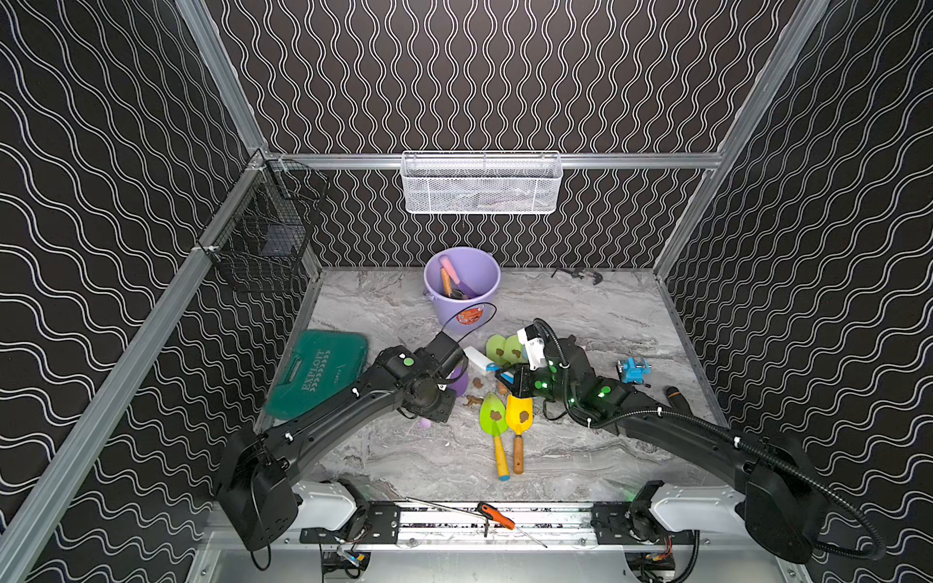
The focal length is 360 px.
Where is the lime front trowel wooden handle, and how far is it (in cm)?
(447, 281), 104.1 cm
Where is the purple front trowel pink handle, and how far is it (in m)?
(467, 290), 1.128 m
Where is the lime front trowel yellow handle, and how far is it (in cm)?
(492, 416), 90.9 cm
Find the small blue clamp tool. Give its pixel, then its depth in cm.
(635, 372), 94.4 cm
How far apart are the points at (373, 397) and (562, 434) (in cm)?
55.5
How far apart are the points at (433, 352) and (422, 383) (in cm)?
8.0
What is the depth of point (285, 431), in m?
0.441
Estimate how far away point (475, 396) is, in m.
0.945
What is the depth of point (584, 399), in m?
0.621
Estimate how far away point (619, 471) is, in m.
0.832
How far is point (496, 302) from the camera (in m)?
1.154
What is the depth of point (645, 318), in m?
1.110
